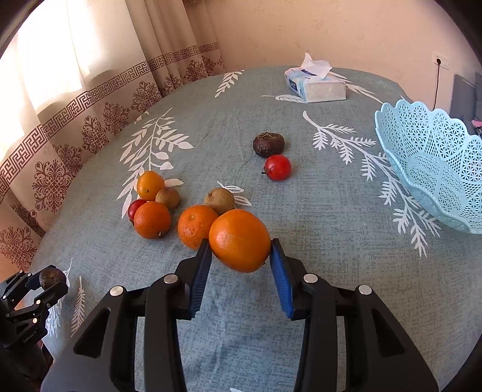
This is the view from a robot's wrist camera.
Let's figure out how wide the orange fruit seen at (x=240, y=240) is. My estimate is 0.040 m.
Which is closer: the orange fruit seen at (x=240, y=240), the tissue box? Should be the orange fruit.
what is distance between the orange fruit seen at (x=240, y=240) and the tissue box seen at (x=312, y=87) Roughly 0.316 m.
